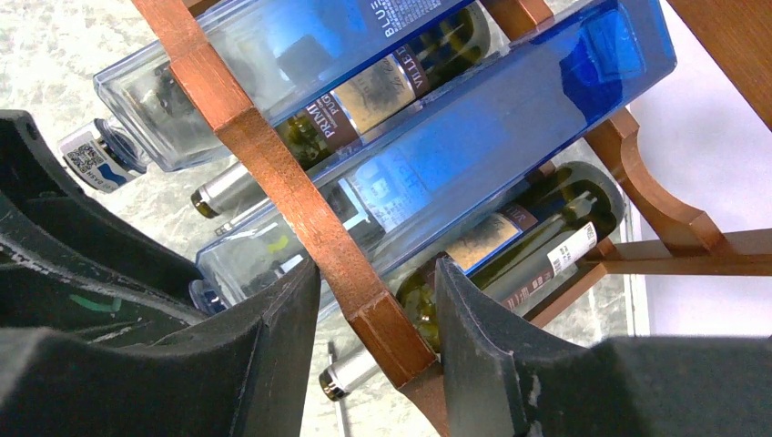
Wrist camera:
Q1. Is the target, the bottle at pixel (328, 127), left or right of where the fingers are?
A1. left

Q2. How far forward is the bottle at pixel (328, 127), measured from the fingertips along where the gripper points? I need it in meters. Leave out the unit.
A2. 0.162

